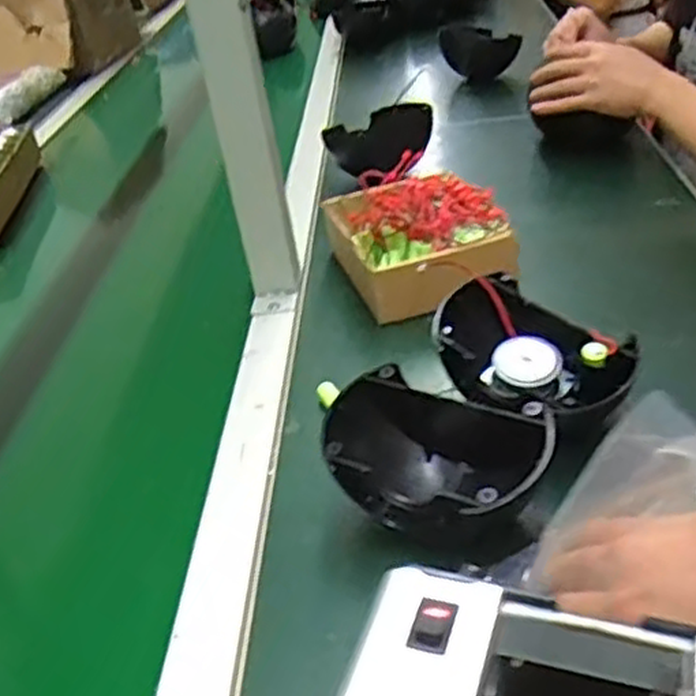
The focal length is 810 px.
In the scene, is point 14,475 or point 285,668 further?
point 14,475

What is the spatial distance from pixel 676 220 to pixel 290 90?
0.943 m

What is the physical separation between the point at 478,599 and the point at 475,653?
0.78 inches

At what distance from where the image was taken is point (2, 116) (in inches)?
55.55

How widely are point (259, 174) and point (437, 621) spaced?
52.6 cm

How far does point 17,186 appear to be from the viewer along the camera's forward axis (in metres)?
1.074

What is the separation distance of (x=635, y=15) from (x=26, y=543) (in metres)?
1.869

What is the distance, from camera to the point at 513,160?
98.7 centimetres

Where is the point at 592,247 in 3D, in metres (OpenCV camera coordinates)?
(0.227, -0.093, 0.743)

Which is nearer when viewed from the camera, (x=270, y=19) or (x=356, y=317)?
(x=356, y=317)

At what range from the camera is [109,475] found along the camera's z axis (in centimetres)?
111.2

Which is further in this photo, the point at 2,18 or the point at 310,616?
the point at 2,18

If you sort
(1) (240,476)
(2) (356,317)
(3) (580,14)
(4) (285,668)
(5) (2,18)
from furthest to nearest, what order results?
(5) (2,18) → (3) (580,14) → (2) (356,317) → (1) (240,476) → (4) (285,668)

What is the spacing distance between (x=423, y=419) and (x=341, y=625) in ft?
0.497

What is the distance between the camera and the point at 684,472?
0.299 metres

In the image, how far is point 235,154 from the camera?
708 mm

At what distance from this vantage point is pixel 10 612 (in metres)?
1.027

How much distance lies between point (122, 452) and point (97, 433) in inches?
1.75

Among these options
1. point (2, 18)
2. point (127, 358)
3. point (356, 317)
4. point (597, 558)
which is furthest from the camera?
point (2, 18)

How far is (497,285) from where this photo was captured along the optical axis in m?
0.565

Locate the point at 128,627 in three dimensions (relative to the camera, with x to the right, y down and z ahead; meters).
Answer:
(-0.297, 0.379, 1.109)

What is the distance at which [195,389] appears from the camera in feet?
3.736

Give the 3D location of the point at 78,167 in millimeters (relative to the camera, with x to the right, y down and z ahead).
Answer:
(-539, -362, 1652)
